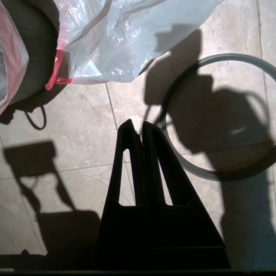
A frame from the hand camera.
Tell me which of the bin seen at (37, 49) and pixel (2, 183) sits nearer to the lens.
the bin seen at (37, 49)
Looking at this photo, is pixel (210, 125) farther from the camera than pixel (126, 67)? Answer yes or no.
yes
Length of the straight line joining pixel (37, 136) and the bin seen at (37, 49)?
0.227 m
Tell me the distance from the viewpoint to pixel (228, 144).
0.522 m
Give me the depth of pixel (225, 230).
0.583 m
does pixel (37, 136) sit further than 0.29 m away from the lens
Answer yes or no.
yes
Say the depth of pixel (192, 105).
0.508 m
